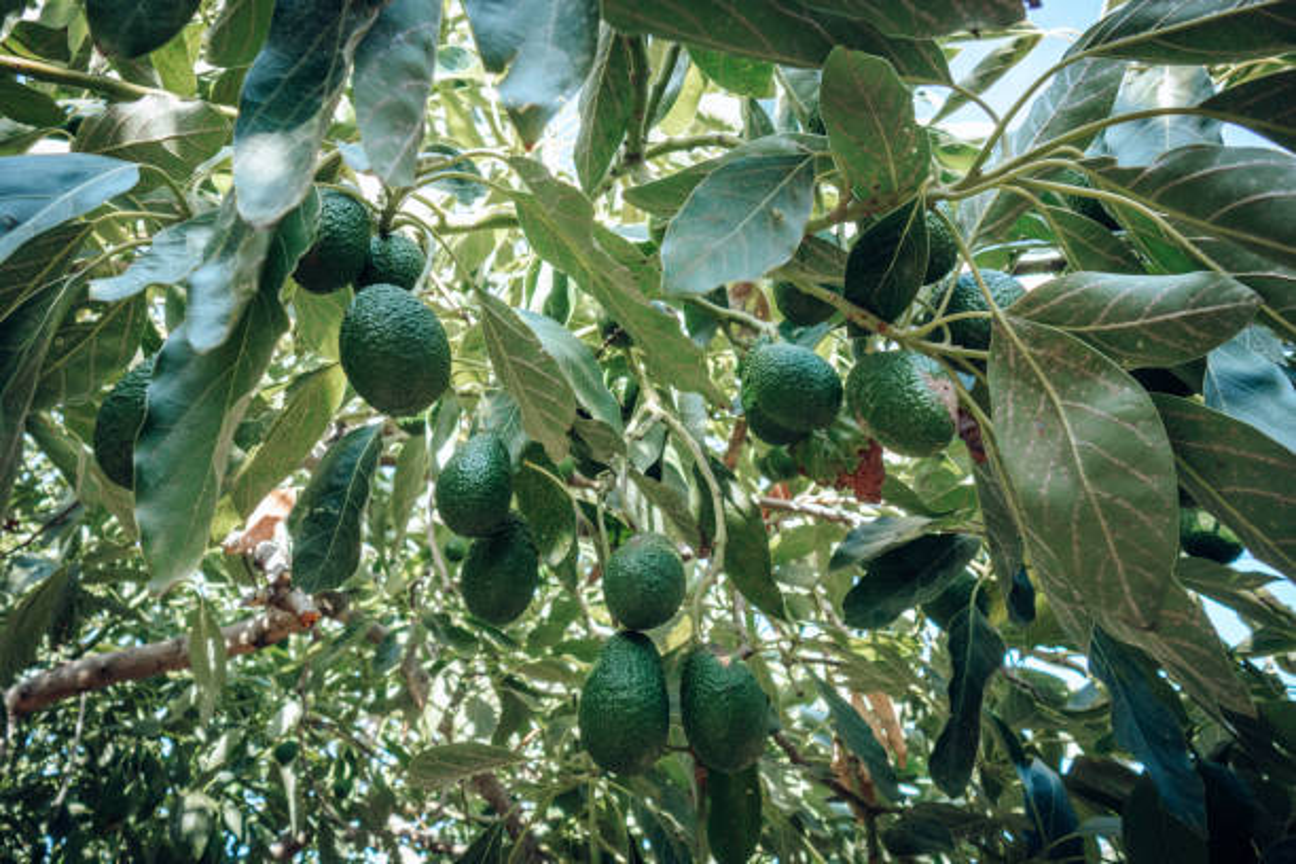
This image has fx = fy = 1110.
<question>Can the hand, opened 10 centimeters, get around the green avocado at (625, 706)?</question>
<answer>Yes.</answer>
<question>Give your best guess for how wide the green leaf at (1085, 471) is.</question>
<answer>8.3 centimeters.</answer>
<question>Please estimate the real-world length of the green avocado at (625, 706), taking its longest visible dimension.</question>
<answer>9.8 centimeters.</answer>
<question>So how long's the green leaf at (1085, 471)?</question>
<answer>17.3 centimeters.</answer>
<question>What's the distance to the green leaf at (1085, 471) from the camera position?</question>
<answer>57.3 centimeters.</answer>
